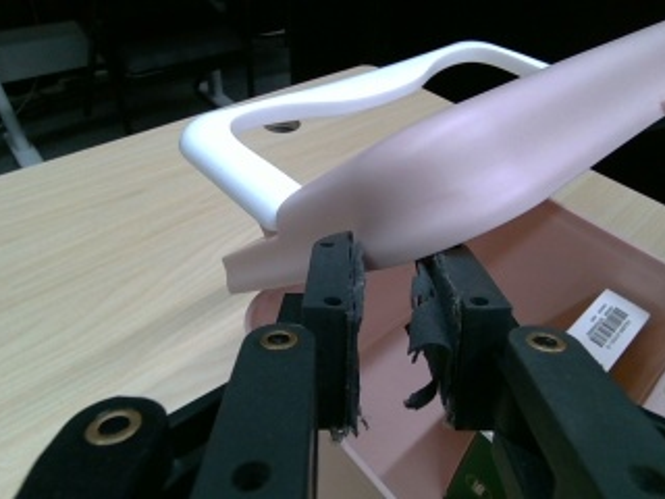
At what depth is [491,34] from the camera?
46.16 inches

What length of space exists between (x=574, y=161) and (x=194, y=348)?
30.6 cm

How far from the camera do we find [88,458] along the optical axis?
5.4 cm

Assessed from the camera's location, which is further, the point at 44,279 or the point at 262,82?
the point at 262,82

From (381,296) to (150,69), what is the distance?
1169mm

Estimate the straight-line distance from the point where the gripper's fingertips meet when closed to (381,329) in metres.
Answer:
0.246

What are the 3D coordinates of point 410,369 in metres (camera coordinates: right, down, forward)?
(0.060, 0.091, 0.340)

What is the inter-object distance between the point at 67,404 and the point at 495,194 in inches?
12.84

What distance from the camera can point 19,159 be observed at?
1.545 metres

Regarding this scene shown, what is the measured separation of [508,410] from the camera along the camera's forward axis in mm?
72

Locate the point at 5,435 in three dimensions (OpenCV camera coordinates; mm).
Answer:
(-210, 119, 294)

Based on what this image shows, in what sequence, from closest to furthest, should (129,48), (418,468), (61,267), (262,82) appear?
1. (418,468)
2. (61,267)
3. (129,48)
4. (262,82)

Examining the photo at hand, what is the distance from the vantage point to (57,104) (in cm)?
185.8

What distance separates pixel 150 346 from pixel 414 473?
0.212 m

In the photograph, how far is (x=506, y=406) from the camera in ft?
0.237

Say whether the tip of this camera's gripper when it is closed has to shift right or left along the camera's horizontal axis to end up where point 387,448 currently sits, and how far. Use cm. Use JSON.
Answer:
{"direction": "right", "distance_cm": 2.2}

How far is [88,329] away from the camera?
0.354 metres

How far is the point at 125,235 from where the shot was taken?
0.431m

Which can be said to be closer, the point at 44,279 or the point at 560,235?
the point at 560,235

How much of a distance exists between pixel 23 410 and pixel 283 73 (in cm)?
219.1

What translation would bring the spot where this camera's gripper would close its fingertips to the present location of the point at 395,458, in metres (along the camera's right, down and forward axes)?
(0.027, 0.130, 0.180)

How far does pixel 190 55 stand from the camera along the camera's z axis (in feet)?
4.244

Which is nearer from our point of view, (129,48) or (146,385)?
(146,385)

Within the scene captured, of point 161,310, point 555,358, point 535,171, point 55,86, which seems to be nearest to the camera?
point 555,358

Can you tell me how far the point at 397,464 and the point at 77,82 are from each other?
209.4 centimetres

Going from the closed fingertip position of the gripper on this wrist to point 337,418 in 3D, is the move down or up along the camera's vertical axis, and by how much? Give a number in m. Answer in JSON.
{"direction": "down", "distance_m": 0.024}

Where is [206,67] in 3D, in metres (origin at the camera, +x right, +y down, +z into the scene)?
(-0.368, -0.534, 1.329)
